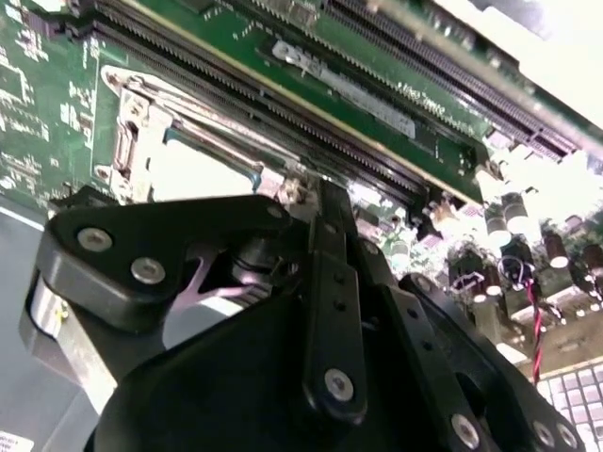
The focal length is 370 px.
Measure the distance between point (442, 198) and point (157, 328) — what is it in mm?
103

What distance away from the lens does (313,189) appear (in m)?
0.149

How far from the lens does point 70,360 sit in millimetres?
75

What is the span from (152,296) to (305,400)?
3.4cm

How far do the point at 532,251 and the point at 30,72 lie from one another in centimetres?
22.3

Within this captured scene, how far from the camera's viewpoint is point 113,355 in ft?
0.222

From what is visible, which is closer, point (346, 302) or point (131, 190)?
point (346, 302)

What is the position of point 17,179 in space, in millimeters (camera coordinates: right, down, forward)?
(-156, -24, 203)

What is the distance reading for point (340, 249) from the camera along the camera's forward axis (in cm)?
11.3

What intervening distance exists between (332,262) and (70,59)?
0.130 m

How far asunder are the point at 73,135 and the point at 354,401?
6.75 inches

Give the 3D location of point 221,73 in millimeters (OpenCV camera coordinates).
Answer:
(-27, -51, 128)

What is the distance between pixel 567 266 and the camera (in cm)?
15.3

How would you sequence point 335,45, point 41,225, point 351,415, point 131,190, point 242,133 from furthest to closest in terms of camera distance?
point 41,225
point 131,190
point 242,133
point 335,45
point 351,415

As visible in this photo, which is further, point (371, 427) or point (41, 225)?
point (41, 225)

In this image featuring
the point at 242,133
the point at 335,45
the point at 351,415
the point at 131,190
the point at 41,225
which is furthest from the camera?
the point at 41,225

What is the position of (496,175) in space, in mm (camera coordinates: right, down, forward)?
(64, -15, 120)

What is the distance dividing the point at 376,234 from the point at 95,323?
124mm

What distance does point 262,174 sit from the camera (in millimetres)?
154

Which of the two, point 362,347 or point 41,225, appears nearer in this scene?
point 362,347

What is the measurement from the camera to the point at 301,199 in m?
0.153

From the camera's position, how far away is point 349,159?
144 millimetres

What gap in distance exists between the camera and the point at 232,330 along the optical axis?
74 mm
